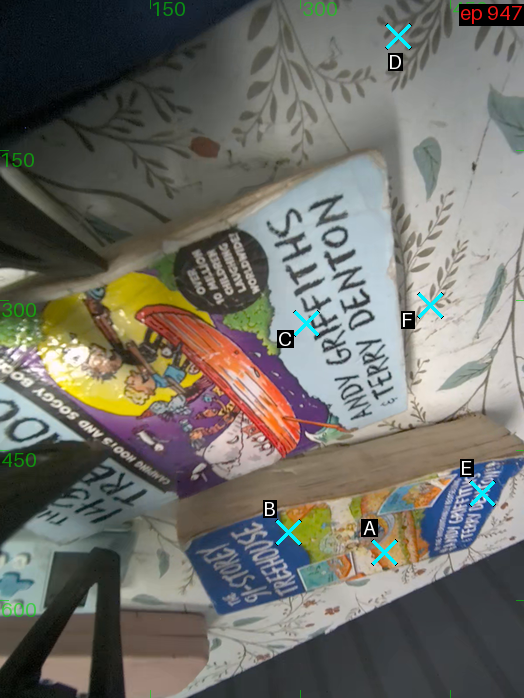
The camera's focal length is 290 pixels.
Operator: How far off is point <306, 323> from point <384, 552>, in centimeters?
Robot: 20.1
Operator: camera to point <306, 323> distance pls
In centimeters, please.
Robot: 12.2
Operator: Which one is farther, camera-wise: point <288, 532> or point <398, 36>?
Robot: point <288, 532>
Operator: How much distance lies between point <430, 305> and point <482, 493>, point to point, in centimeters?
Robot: 14.0
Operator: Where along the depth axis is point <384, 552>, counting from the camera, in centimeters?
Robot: 21.6
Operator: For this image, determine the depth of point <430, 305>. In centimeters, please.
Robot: 16.0
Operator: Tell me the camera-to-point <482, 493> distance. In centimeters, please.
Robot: 19.8
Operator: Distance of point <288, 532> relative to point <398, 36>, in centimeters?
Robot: 23.6
